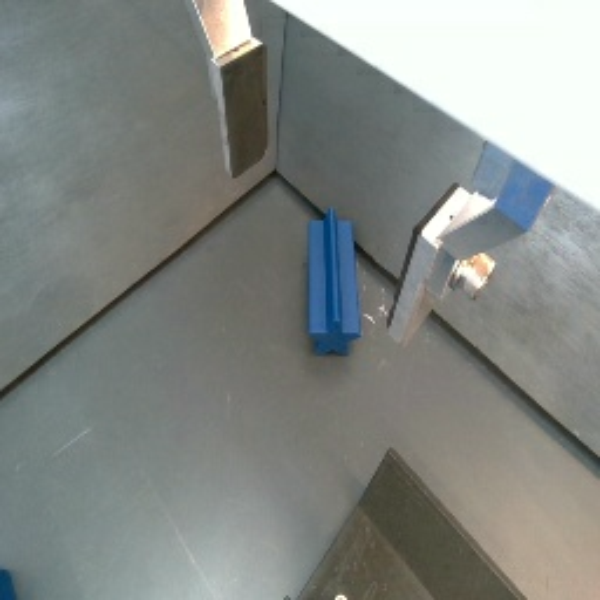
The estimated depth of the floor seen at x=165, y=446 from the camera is 28.7 centimetres.
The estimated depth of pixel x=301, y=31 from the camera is 41.2 centimetres.
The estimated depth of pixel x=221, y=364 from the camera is 32.1 centimetres.
